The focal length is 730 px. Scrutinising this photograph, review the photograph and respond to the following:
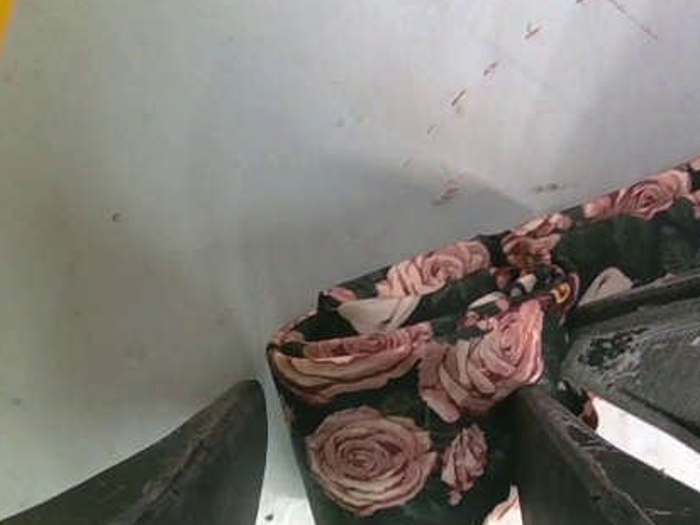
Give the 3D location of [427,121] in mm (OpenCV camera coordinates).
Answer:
(18, -31, 165)

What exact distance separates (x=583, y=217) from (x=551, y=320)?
4.7cm

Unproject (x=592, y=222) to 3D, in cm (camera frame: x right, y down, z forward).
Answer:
(6.2, -1.0, 18.4)

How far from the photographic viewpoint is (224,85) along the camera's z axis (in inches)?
5.62

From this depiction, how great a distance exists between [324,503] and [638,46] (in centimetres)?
14.3

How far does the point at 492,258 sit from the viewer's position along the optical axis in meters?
0.169

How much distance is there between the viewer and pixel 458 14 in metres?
0.165

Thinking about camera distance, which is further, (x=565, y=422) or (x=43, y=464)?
(x=43, y=464)

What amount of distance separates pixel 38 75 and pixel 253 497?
0.277 ft

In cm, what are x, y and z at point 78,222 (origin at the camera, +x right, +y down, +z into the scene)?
(-4.8, -0.7, 13.4)

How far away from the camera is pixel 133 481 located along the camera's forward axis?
94mm

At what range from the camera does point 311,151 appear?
0.501 ft

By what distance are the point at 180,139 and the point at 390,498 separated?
77mm

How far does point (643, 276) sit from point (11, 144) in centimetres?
14.8

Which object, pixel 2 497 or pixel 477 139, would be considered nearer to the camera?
pixel 2 497

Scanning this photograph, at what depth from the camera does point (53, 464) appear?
0.445ft

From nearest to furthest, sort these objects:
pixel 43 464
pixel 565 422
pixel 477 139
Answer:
pixel 565 422, pixel 43 464, pixel 477 139

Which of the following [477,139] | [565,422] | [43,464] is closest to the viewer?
[565,422]

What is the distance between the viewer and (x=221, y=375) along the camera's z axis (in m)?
0.149

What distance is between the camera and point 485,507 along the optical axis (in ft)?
0.446

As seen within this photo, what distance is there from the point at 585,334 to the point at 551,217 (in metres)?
0.038

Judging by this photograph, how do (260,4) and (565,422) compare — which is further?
(260,4)

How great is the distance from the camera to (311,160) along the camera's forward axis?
153 mm
